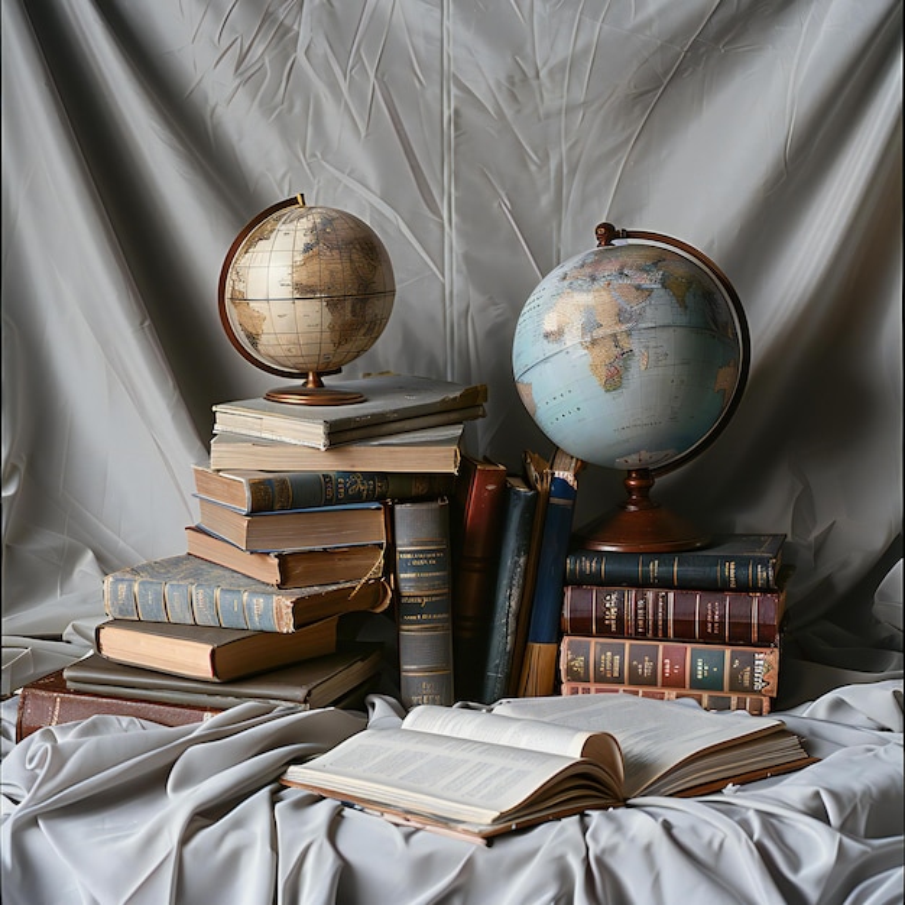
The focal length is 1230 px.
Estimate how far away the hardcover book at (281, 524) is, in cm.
172.9
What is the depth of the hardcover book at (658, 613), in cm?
173.8
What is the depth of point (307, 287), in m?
1.81
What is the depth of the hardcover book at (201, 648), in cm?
170.0
